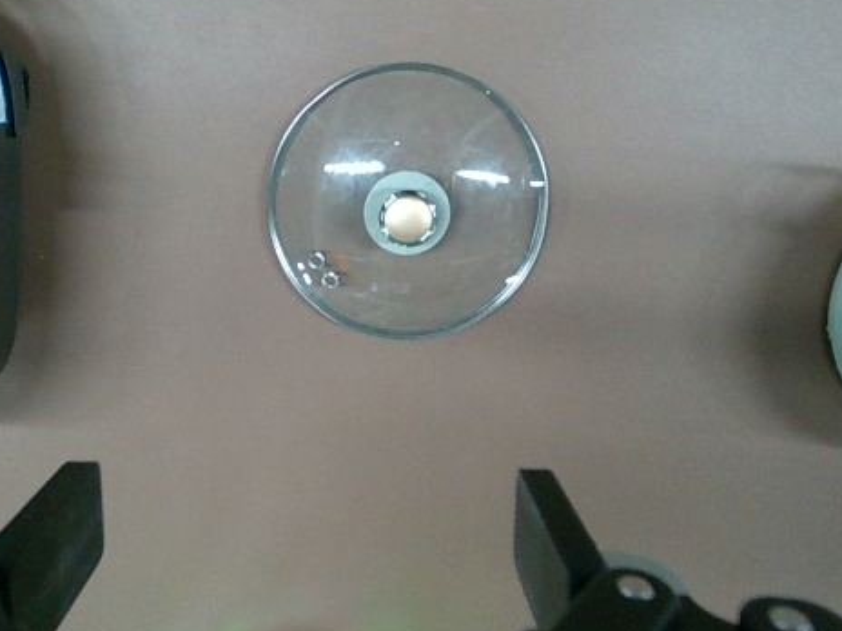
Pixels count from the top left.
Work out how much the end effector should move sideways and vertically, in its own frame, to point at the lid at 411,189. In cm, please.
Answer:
right 5.5 / up 6.9
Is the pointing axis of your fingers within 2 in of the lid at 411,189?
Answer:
No
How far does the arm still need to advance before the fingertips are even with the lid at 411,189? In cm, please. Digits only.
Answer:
40.5
